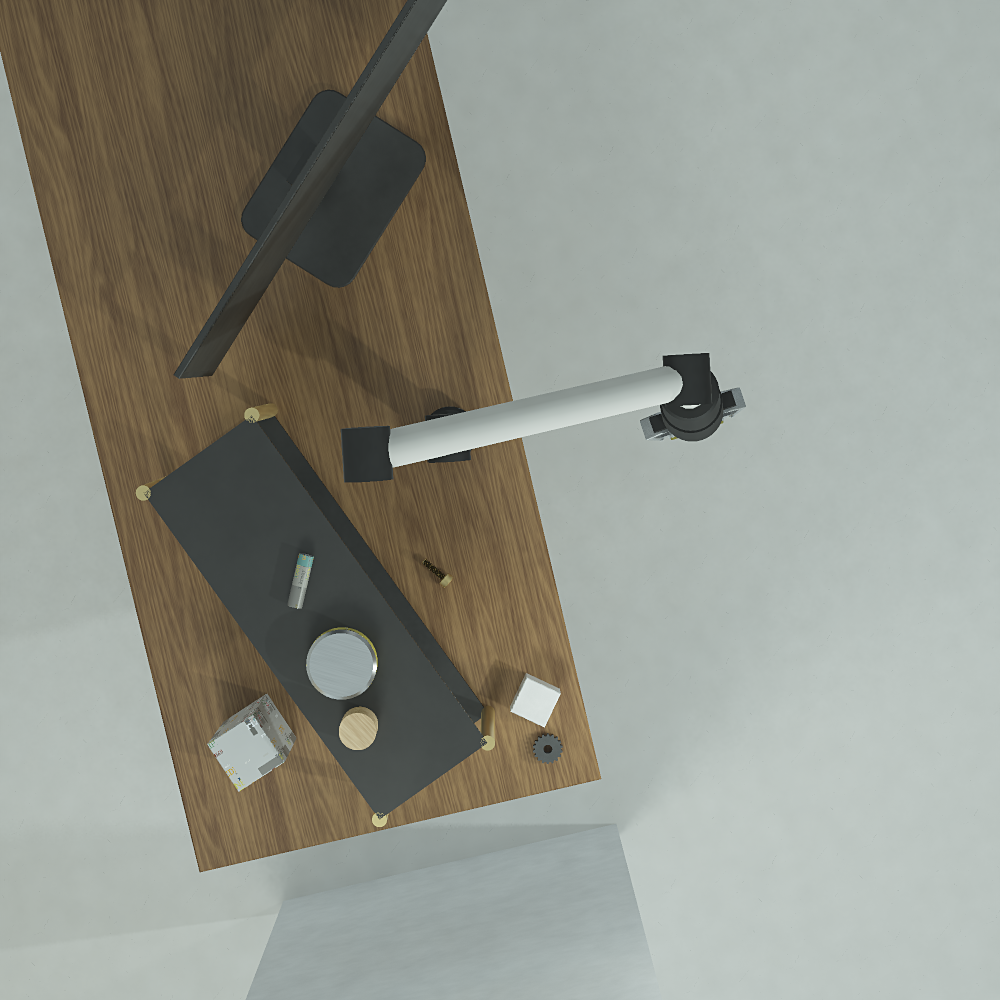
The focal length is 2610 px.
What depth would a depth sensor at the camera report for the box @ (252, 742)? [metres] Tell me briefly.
About 3.3m from the camera.
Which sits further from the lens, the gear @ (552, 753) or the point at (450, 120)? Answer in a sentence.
My answer is the point at (450, 120).
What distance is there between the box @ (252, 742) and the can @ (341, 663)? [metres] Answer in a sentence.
I get 0.2m.
